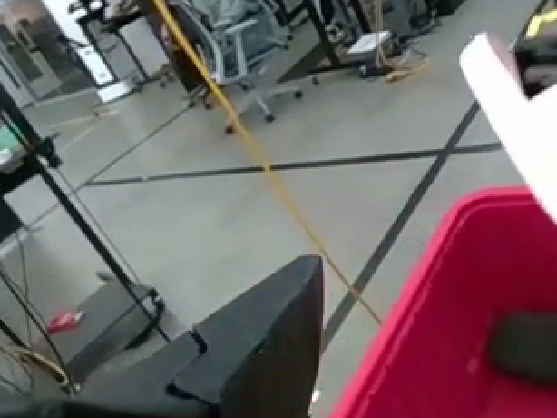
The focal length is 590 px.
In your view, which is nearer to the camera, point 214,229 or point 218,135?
point 214,229

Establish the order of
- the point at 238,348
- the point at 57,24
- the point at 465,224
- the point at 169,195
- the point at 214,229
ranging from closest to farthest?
the point at 238,348, the point at 465,224, the point at 214,229, the point at 169,195, the point at 57,24

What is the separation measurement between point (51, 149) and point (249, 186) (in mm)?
1386

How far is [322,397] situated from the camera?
2059 mm

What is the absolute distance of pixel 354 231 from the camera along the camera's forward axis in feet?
9.035

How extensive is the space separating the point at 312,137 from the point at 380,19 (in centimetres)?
141.1

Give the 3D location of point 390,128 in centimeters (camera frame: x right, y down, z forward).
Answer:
(68.1, -48.8, 348.1)

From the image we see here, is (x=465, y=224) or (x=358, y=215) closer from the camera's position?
(x=465, y=224)

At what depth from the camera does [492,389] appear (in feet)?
2.155

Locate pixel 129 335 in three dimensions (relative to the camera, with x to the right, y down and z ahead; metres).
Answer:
(-0.648, 0.561, 2.851)

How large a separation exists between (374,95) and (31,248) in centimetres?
258.9

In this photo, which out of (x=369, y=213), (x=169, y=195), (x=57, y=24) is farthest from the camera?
(x=57, y=24)

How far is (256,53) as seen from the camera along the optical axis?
15.780 ft

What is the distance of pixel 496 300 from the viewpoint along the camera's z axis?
670 millimetres

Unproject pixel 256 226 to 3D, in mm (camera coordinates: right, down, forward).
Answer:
(-103, 89, 3255)

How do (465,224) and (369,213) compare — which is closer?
(465,224)

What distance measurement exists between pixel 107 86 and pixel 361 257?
4.743 meters

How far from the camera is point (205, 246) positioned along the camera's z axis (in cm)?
333.7

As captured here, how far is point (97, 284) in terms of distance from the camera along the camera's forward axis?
349.2cm

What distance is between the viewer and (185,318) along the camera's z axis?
284.2cm

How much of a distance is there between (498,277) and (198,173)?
3.718 meters

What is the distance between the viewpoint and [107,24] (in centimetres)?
615.8

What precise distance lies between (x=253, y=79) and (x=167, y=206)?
1.624 metres
